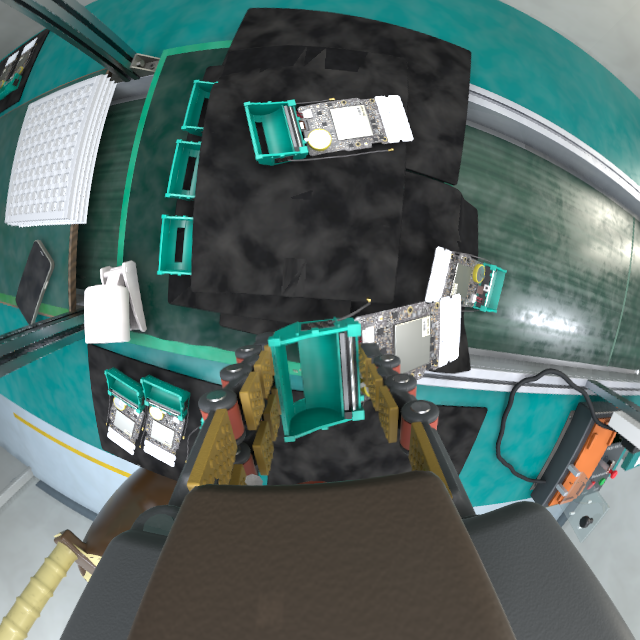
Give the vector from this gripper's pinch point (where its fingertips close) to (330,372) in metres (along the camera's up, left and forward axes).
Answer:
(-0.003, -0.007, 0.023)

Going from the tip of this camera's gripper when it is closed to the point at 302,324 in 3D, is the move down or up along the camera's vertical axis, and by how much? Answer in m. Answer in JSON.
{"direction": "up", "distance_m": 0.029}

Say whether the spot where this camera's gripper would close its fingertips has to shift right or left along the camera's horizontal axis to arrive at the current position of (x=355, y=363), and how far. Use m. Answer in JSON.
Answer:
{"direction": "right", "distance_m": 0.022}

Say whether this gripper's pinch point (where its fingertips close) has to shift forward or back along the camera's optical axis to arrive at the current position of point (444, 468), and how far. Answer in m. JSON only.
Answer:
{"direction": "back", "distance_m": 0.094}

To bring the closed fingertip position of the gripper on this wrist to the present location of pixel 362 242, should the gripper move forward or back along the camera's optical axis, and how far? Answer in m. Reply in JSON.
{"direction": "forward", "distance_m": 0.144}

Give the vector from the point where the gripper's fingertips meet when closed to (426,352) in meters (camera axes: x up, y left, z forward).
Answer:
(0.005, -0.087, 0.062)

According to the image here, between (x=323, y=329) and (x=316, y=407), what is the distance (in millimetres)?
65

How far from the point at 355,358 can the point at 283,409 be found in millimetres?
54

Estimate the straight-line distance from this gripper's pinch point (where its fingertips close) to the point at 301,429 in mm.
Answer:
41

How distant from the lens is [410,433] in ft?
0.332

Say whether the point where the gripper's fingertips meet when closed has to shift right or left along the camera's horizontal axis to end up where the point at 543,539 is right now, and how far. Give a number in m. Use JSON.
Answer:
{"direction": "right", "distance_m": 0.037}

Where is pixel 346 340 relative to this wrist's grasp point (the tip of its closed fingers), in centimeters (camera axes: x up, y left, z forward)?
(1.9, -1.6, 1.1)

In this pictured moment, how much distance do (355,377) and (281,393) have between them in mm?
50

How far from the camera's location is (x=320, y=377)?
0.636ft

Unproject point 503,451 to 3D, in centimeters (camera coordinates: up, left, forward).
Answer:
(-23.4, -32.7, 41.3)

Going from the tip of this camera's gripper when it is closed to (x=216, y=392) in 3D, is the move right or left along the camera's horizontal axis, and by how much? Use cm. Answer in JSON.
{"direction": "left", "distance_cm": 3.9}

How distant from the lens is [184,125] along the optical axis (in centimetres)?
25.1

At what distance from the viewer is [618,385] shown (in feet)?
1.213

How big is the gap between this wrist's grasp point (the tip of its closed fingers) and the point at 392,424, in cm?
6.4

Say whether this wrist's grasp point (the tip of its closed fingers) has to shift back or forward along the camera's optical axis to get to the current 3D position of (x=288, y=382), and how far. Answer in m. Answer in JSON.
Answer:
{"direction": "forward", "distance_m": 0.019}
